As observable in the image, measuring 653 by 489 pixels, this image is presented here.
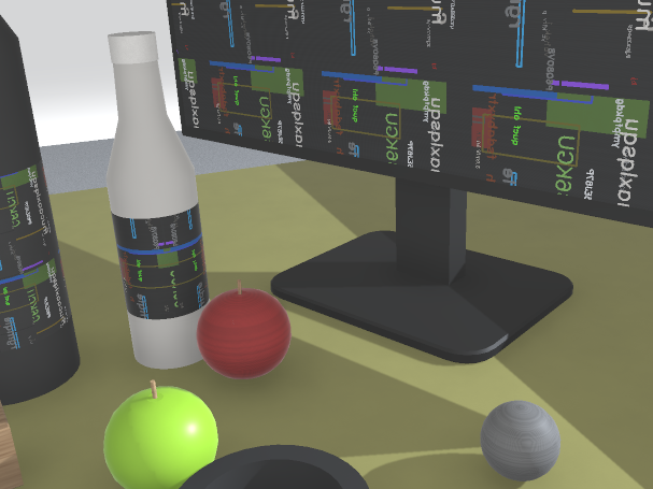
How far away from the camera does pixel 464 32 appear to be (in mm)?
530

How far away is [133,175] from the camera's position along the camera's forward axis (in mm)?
487

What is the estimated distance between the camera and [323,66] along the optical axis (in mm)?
630

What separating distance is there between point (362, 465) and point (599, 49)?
0.296 m

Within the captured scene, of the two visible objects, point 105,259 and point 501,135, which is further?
point 105,259

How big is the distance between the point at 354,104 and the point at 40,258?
27.7 cm

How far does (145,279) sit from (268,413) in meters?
0.125

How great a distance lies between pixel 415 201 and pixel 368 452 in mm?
247

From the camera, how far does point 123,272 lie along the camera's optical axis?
52.3 centimetres

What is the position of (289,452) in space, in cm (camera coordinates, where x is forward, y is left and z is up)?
(40.2, 2.0, -11.3)

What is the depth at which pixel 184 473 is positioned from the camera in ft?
1.271

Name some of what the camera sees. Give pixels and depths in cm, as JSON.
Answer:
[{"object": "ball", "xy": [520, 441], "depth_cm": 38.6}, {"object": "monitor", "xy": [480, 91], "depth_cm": 53.5}]

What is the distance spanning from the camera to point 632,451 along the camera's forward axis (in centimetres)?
42.5

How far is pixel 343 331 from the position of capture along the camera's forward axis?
57.7 cm

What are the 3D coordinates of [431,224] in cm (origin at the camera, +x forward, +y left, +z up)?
(61.5, -8.7, 1.7)

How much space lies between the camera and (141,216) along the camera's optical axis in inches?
19.49
